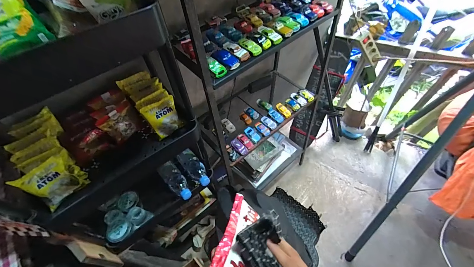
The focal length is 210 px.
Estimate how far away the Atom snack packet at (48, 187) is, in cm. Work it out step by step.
Opposite edges: (6, 183), (89, 181)
True span ≈ 19.3 cm
Span in pixels = √((89 − 6)² + (183 − 181)²) = 83 px
Distance = focal length × true span / span in pixels = 210 × 19.3 / 83 = 48.8 cm
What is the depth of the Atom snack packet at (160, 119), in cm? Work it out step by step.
Opposite edges: (140, 113), (173, 97)
True span ≈ 10.3 cm
Span in pixels = √((173 − 140)² + (113 − 97)²) = 37 px
Distance = focal length × true span / span in pixels = 210 × 10.3 / 37 = 58.5 cm
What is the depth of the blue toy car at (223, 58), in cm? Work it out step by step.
Opposite edges: (216, 50), (237, 67)
True span ≈ 7.3 cm
Span in pixels = √((237 − 216)² + (67 − 50)²) = 27 px
Distance = focal length × true span / span in pixels = 210 × 7.3 / 27 = 56.8 cm
